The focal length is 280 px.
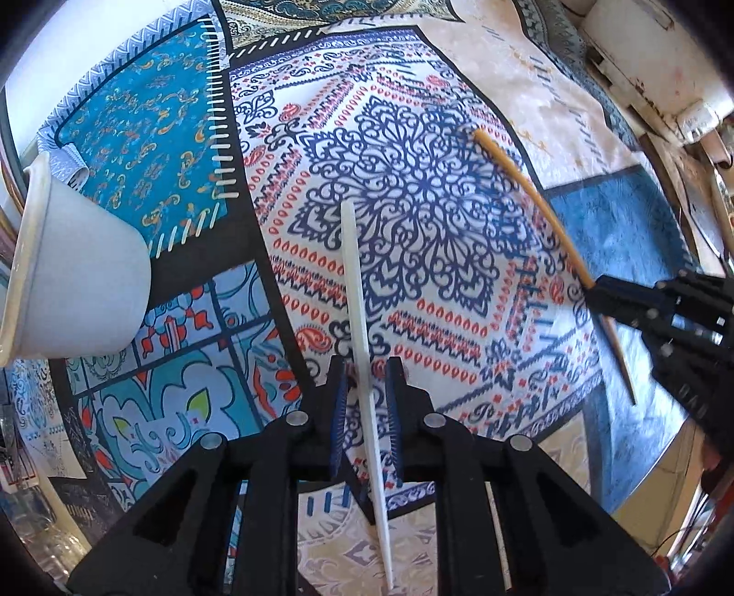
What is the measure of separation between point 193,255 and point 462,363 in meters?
0.149

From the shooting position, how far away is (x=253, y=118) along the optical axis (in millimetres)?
144

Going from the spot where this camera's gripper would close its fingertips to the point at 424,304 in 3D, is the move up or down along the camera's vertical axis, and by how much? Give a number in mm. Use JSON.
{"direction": "up", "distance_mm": 30}

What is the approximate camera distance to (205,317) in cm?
12.5

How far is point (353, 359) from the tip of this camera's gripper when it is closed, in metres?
0.009

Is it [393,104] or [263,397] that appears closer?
[263,397]

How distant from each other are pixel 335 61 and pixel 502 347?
222 mm

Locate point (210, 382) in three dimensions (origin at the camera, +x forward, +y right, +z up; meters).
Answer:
(0.121, -0.078, -0.044)

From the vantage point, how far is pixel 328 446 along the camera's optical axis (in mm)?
69

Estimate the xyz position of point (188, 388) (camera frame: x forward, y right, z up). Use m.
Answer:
(0.119, -0.093, -0.048)

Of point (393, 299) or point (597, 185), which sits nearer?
point (393, 299)

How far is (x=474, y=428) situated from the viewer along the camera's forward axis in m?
0.125

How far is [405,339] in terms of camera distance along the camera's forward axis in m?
0.129

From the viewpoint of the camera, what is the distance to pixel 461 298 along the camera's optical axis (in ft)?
0.438

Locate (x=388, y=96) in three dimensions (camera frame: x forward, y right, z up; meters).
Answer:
(0.151, 0.014, 0.130)

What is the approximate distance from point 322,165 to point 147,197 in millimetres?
117

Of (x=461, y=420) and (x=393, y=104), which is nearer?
(x=461, y=420)

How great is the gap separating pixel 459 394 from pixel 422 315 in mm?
43

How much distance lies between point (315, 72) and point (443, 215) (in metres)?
0.140

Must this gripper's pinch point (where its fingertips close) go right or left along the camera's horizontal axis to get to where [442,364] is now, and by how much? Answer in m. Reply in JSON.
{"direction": "right", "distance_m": 0.036}

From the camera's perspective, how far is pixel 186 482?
1.95 inches

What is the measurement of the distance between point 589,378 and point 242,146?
10.10 inches

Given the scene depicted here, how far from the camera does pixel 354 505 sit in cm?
11.5

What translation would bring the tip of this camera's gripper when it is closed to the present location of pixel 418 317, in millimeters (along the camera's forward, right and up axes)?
(1, 24, 24)

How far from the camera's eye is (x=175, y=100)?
0.144 m
